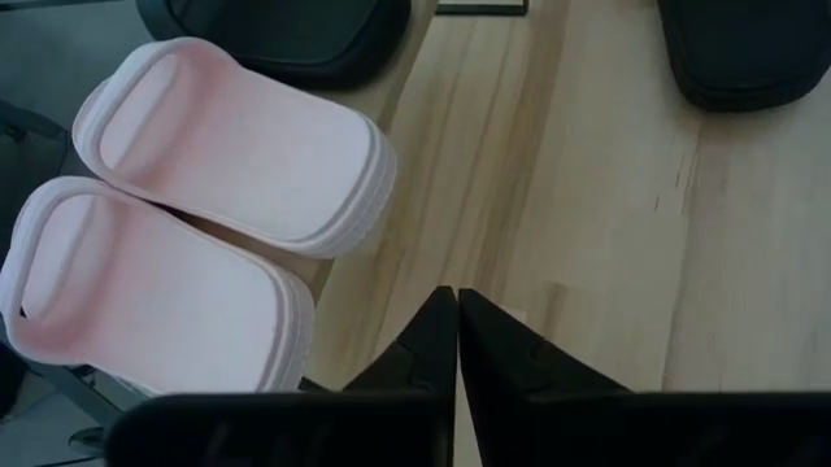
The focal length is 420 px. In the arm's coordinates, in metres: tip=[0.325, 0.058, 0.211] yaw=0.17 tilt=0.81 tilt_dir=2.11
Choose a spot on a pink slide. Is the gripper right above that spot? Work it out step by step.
Pink slide: pixel (209, 140)
Spot straight below the gripper: (544, 373)
Offset right in the image ≈ -0.155 m
Offset up in the image ≈ 0.119 m
Image right, in the arm's axes = (cos(yaw), sin(yaw)) = (cos(0.17), sin(0.17)) = (0.986, 0.169)
Image up, in the arm's axes = (-sin(yaw), cos(yaw)) = (-0.169, 0.986)
Move = offset right · image right + offset up · image up = -0.155 · (0.986, 0.169) + 0.119 · (-0.169, 0.986) = (-0.173, 0.091) m
New position = tip + move = (0.325, 0.058) + (-0.173, 0.091) = (0.152, 0.149) m
Length of the move = √((-0.173)² + 0.091²) = 0.195 m
Lined up (within 0.02 m)? 0.195 ≥ 0.02, so no
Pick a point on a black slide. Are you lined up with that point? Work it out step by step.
Black slide: pixel (748, 46)
Spot straight below the gripper: (544, 373)
Offset right in the image ≈ 0.163 m
Offset up in the image ≈ 0.204 m
Image right, in the arm's axes = (cos(yaw), sin(yaw)) = (cos(0.17), sin(0.17)) = (0.986, 0.169)
Image up, in the arm's axes = (-sin(yaw), cos(yaw)) = (-0.169, 0.986)
Move = offset right · image right + offset up · image up = 0.163 · (0.986, 0.169) + 0.204 · (-0.169, 0.986) = (0.126, 0.229) m
New position = tip + move = (0.325, 0.058) + (0.126, 0.229) = (0.451, 0.287) m
Length of the move = √(0.126² + 0.229²) = 0.261 m
Lined up (within 0.02 m)? 0.261 ≥ 0.02, so no
